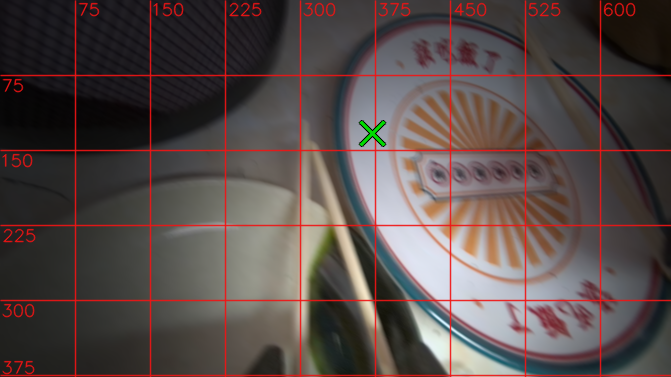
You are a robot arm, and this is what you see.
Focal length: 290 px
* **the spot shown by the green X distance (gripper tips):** 0.102 meters
